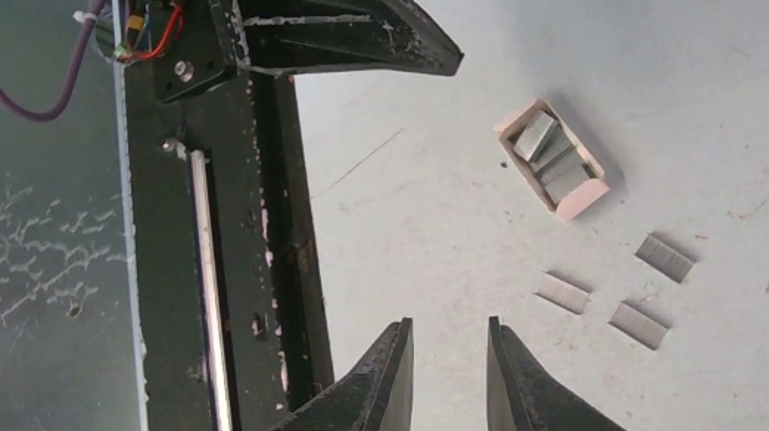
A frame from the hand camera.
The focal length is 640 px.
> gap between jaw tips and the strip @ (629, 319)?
Approximately 0.188m.
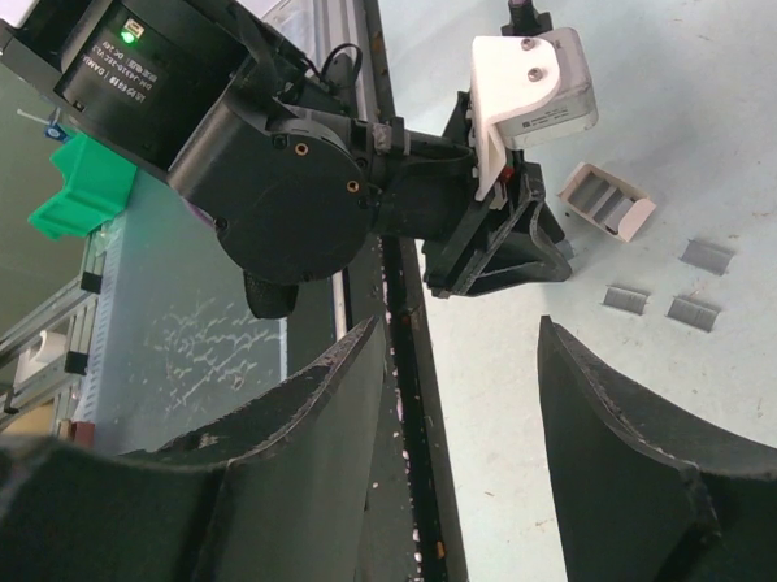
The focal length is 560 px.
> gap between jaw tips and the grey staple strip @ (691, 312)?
Approximately 0.219m.
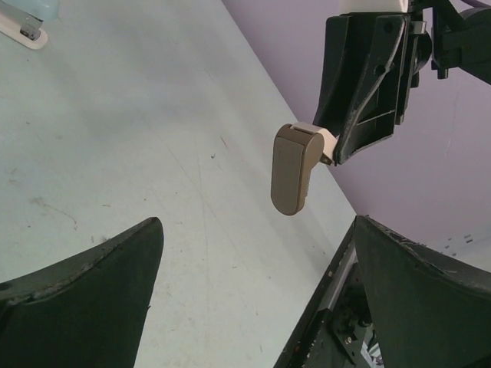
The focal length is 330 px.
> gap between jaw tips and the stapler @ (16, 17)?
Approximately 0.330m.
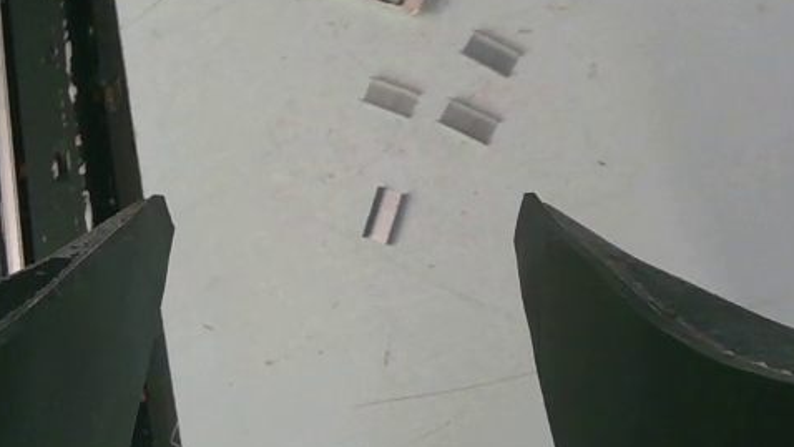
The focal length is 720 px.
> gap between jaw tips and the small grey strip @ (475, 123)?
Approximately 0.206m.
